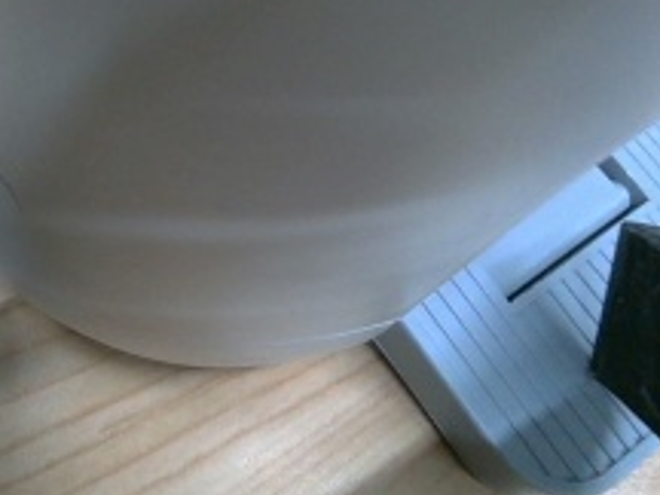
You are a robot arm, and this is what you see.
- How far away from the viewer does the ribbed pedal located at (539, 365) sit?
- Estimated at 0.090 m.
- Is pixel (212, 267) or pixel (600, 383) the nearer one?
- Pixel (212, 267) is closest.
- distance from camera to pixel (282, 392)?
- Pixel (282, 392) sits about 0.096 m away.
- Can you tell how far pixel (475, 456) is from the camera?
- Somewhere near 0.096 m.
